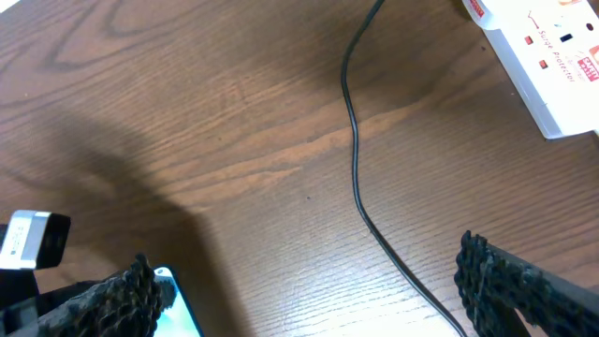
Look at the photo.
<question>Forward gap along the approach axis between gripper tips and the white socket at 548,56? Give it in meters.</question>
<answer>0.18 m from the fingertips.</answer>
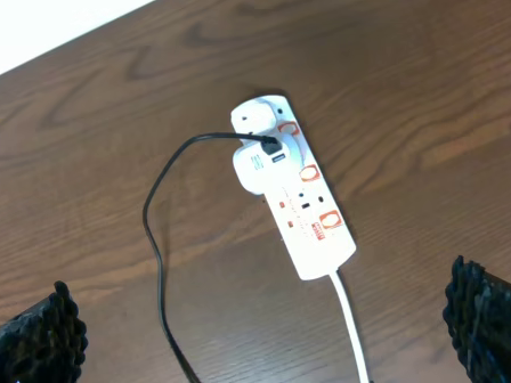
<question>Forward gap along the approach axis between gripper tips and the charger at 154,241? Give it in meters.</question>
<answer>0.29 m from the fingertips.</answer>
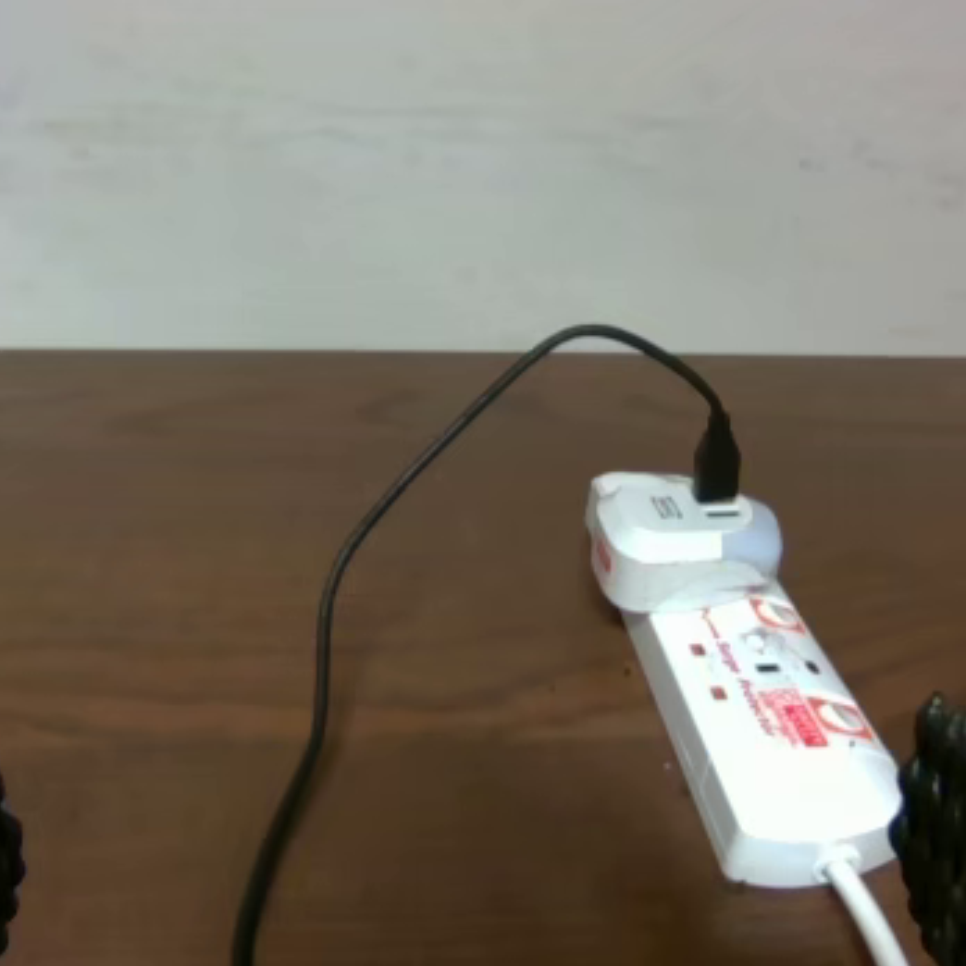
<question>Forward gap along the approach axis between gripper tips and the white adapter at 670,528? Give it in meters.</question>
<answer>0.24 m from the fingertips.</answer>
